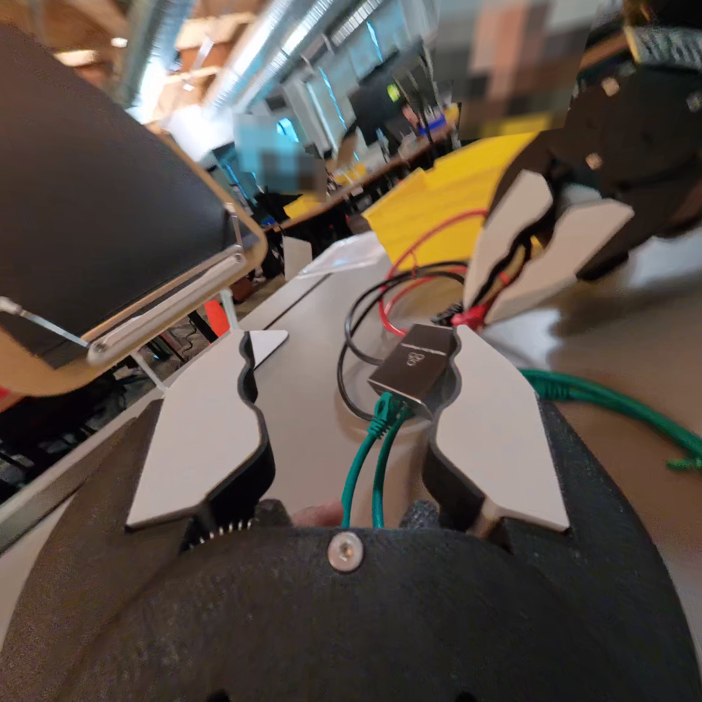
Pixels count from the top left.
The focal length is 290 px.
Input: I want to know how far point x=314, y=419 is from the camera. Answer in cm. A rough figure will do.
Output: Approx. 29 cm
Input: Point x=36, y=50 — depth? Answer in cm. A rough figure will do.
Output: Approx. 40 cm
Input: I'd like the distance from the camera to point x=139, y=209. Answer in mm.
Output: Approx. 370 mm
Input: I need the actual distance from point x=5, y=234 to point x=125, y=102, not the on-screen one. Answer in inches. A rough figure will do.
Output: Approx. 198 in
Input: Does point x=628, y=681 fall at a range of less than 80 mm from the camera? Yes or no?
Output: Yes
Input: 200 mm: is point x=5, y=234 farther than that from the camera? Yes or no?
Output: Yes
